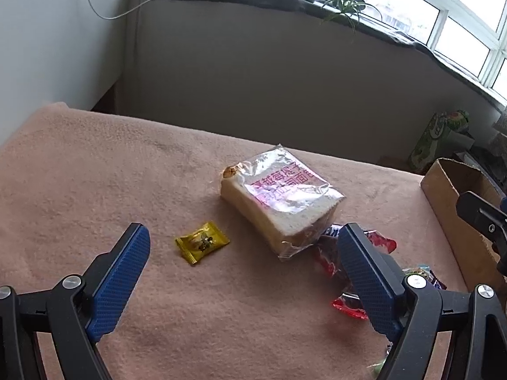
Query: Wider than 1.3 cm? I mean the small yellow candy. Answer yes or no.
Result: Yes.
Query: How far does the small yellow candy lie from the point of view of this shot? I need it in centimetres. Leave out the unit.
Result: 23.7
Query: distance camera the wrapped bread slice
I need it in centimetres. Leave out the unit.
Result: 25.9
Query: what is distance of the pink cloth to the camera
I need it in centimetres. Leave out the unit.
Result: 26.3
